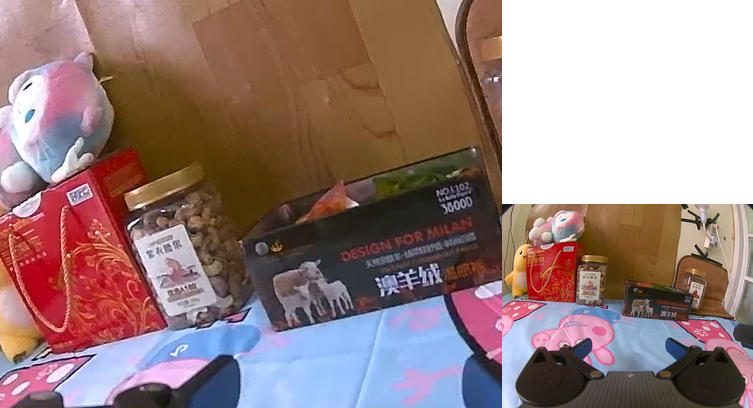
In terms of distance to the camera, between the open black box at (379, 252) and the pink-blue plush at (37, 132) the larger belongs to the pink-blue plush.
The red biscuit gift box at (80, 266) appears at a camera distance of 21.4 in.
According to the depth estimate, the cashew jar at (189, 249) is 19.0 in from the camera.
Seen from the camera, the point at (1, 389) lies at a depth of 22.1 in.
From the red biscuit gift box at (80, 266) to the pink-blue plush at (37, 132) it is 6.2 in.
